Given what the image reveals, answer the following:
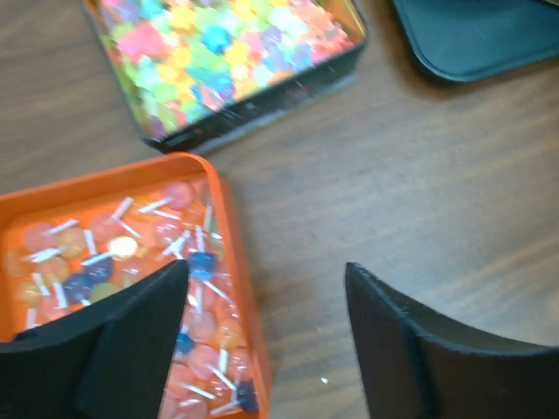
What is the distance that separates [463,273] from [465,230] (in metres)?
0.033

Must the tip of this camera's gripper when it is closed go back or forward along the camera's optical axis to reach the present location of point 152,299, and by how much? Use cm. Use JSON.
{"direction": "back", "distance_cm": 4.4}

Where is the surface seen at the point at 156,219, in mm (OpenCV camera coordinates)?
(-98, 6, 260)

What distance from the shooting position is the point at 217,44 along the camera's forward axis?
27.5 centimetres

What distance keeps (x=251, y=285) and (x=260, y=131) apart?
123 millimetres

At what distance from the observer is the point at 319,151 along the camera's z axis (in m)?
0.274

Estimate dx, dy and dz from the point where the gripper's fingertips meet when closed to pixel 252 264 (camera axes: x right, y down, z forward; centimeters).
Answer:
(-1.7, 1.6, 11.6)

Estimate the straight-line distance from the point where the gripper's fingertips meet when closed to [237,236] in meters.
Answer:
0.102

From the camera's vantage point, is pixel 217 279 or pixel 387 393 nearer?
pixel 387 393

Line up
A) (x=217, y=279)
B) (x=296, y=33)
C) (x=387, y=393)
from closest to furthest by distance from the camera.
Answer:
(x=387, y=393), (x=217, y=279), (x=296, y=33)

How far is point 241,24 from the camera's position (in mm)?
278

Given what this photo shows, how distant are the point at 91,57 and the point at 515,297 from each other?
0.396 metres

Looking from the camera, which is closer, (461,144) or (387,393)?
(387,393)

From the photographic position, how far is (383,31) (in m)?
0.285

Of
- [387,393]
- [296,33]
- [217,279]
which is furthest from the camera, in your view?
[296,33]

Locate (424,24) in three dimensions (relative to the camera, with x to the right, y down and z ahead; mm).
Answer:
(117, -158, 283)

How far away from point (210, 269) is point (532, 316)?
0.809ft

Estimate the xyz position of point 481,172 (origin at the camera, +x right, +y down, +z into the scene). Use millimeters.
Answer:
(157, -32, 270)

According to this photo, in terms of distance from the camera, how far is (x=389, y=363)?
0.286 ft

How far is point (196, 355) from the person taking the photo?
248mm

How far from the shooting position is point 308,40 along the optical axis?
0.890 feet

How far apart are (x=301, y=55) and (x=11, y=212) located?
0.253m

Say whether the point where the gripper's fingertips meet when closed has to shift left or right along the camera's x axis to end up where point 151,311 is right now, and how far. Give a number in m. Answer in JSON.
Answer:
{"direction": "left", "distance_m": 0.032}

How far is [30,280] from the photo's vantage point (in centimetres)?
25.8

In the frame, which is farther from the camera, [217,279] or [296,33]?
[296,33]

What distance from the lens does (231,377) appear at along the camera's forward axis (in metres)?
0.246

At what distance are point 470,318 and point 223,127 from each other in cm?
23.4
